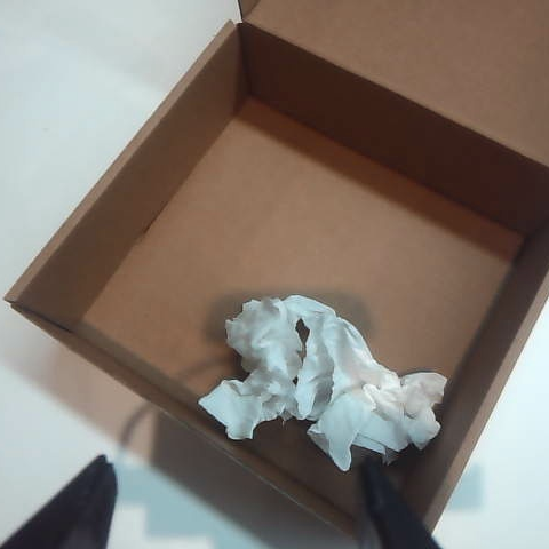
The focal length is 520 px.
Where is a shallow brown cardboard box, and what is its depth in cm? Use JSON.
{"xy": [387, 159], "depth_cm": 30.8}
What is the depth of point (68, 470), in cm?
27.0
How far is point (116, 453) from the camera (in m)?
0.27
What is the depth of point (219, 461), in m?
0.27
